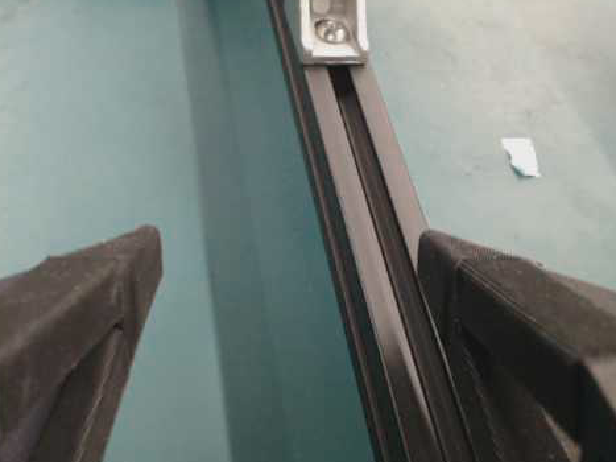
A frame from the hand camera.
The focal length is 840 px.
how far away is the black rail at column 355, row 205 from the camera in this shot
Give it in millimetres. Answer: 196 millimetres or so.
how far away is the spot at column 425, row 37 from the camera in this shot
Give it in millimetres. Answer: 314 millimetres or so.
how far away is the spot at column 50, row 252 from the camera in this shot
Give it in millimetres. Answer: 220 millimetres or so.
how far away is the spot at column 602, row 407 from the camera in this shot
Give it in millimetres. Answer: 89 millimetres or so.
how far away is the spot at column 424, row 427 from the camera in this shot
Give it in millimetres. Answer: 162 millimetres or so.
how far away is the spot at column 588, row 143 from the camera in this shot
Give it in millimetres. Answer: 286 millimetres or so.
